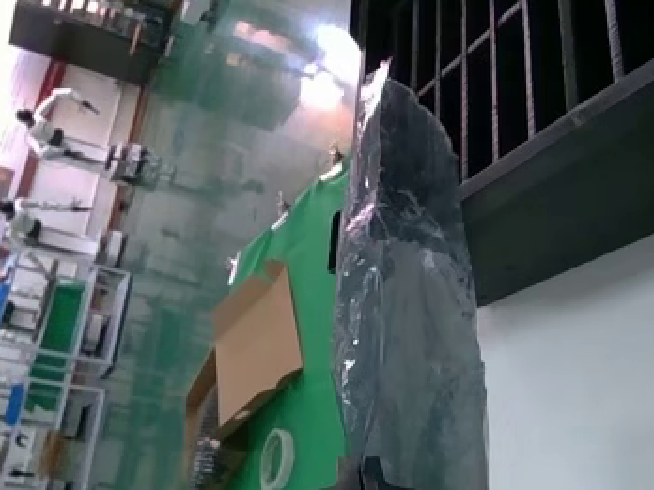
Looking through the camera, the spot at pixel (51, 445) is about 637 cm away.
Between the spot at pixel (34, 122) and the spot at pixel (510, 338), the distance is 730 cm.
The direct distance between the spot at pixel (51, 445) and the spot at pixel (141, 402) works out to 176 cm.
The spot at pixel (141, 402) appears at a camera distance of 513 cm.
